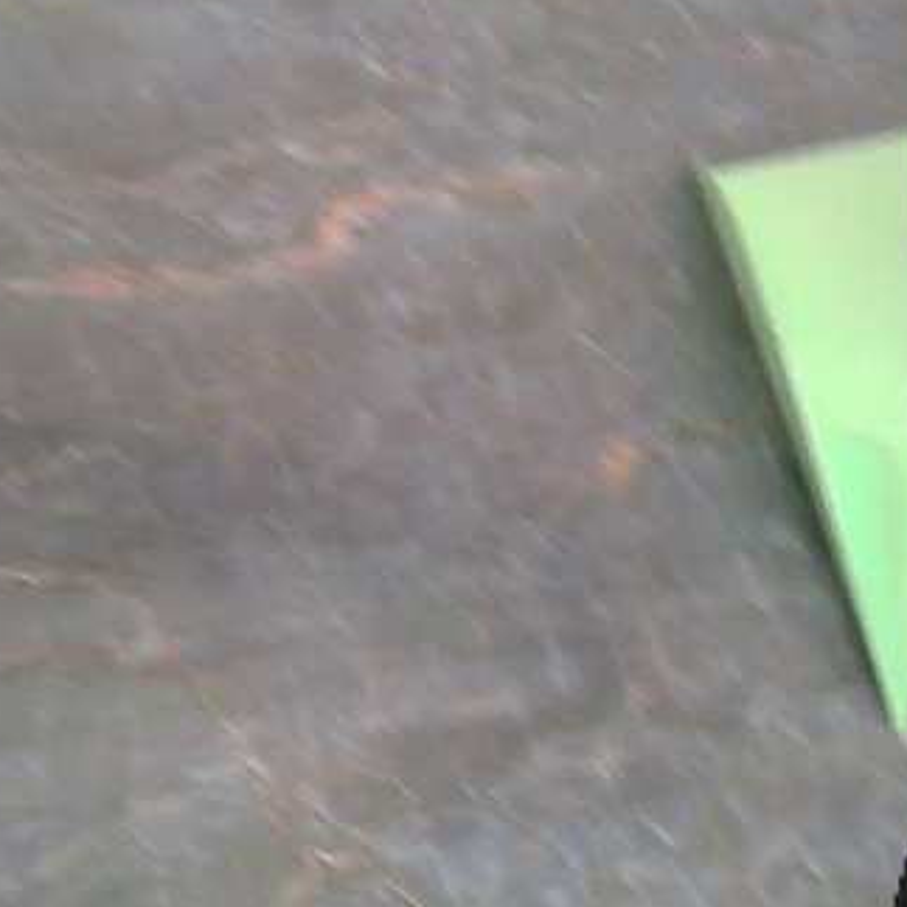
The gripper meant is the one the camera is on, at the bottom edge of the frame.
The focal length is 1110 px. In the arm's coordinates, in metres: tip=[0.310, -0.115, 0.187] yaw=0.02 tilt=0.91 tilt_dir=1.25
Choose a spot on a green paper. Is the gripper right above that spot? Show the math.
Green paper: pixel (905, 414)
Going straight down, the gripper lands at: (62, 902)
Gap right in the picture ≈ 0.259 m
Gap up in the picture ≈ 0.152 m
Picture right, in the arm's axes = (cos(yaw), sin(yaw)) = (cos(0.02), sin(0.02)) = (1.000, 0.020)
Picture up, in the arm's axes = (-sin(yaw), cos(yaw)) = (-0.020, 1.000)
Move = gap right · picture right + gap up · picture up = 0.259 · (1.000, 0.020) + 0.152 · (-0.020, 1.000) = (0.256, 0.157) m
Target = tip + move = (0.310, -0.115) + (0.256, 0.157) = (0.566, 0.042) m
Length of the move = √(0.256² + 0.157²) = 0.300 m
Lined up (within 0.02 m)? 0.300 ≥ 0.02, so no
